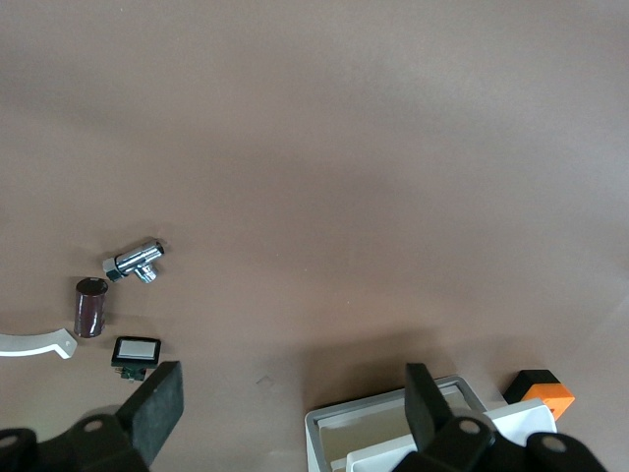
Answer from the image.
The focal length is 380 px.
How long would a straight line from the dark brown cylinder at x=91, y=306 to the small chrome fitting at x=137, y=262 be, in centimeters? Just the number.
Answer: 7.0
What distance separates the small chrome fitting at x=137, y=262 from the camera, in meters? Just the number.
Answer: 0.385
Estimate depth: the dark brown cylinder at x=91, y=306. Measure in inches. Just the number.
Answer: 15.5
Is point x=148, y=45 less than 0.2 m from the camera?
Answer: Nope.
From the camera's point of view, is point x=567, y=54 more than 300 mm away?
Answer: Yep.
